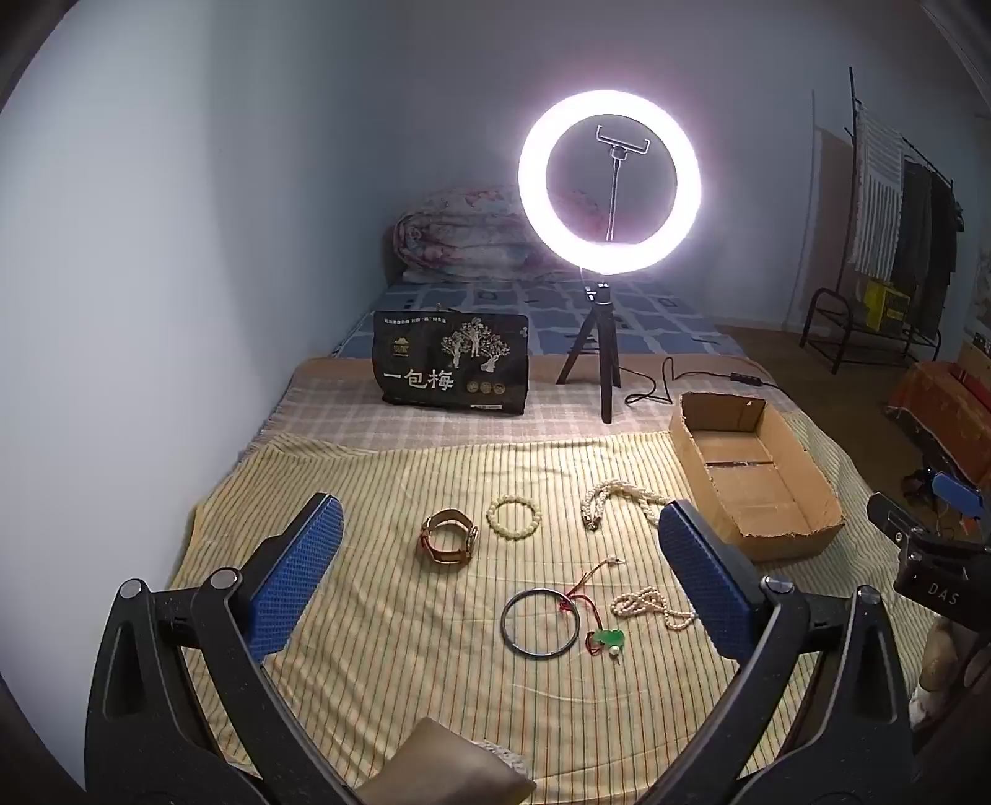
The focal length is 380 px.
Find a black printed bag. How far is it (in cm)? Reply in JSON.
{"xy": [435, 359], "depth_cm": 56.3}
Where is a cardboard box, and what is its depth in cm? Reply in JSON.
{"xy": [762, 493], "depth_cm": 40.2}
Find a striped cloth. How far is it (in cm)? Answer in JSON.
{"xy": [397, 641], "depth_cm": 27.6}
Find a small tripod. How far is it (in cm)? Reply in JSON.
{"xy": [600, 317], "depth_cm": 54.4}
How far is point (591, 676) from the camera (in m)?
0.246
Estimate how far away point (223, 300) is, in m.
0.427
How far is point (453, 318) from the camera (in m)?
0.546
